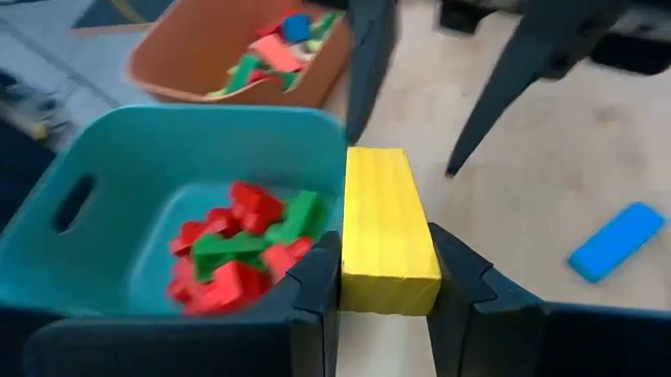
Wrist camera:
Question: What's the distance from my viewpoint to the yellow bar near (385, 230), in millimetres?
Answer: 88 millimetres

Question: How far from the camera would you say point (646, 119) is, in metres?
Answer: 0.31 metres

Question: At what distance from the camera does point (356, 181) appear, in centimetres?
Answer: 11 centimetres

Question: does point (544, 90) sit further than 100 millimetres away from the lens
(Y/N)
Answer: Y

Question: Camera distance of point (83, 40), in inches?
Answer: 100 inches

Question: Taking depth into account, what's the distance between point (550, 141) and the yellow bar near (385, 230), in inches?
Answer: 12 inches

